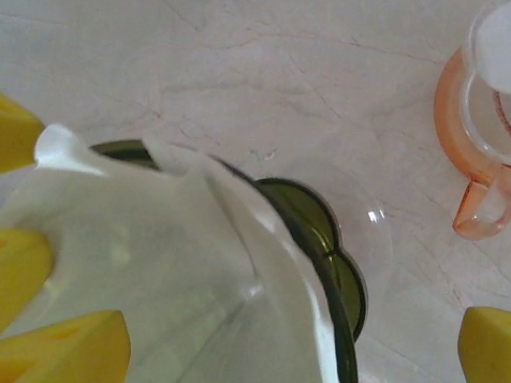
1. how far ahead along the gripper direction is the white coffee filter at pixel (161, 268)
about 3.1 cm
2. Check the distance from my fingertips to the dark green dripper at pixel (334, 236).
about 7.2 cm
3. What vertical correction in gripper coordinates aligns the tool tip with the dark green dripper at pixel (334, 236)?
2.1 cm down
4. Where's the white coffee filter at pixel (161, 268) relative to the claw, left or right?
left
